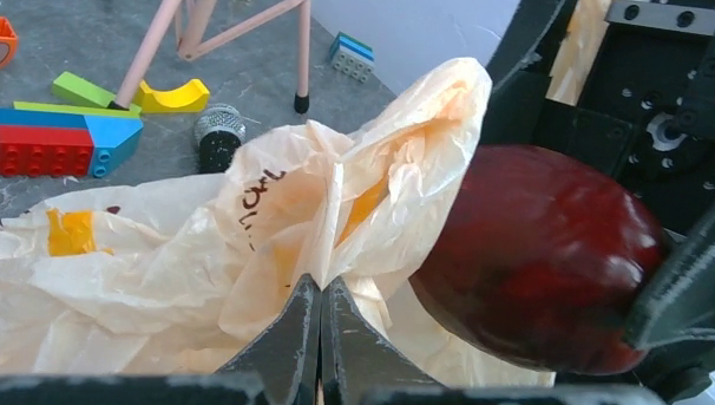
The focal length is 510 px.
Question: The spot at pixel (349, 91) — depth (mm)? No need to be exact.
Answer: 788 mm

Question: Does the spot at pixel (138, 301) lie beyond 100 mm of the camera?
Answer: Yes

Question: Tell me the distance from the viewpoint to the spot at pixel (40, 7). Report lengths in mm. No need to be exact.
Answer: 527 mm

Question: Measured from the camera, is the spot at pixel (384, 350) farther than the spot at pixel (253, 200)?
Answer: No

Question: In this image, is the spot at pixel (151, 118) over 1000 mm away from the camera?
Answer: No

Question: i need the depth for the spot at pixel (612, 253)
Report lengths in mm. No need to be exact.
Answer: 142 mm

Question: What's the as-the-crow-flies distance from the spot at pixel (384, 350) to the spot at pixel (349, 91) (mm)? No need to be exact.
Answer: 725 mm

